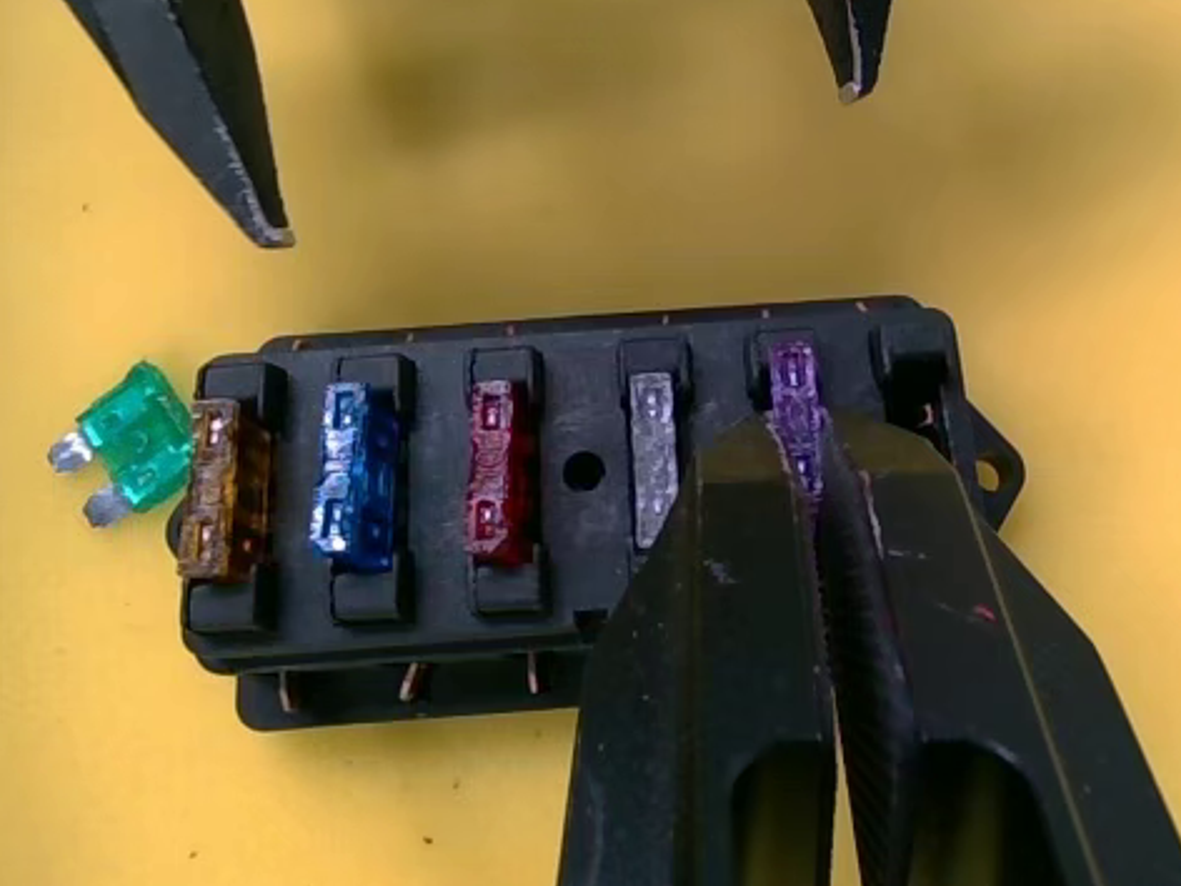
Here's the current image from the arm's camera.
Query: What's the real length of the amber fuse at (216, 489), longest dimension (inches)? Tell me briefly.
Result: 0.8 inches or so.
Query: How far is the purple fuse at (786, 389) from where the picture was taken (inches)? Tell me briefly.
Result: Roughly 4.2 inches from the viewpoint.
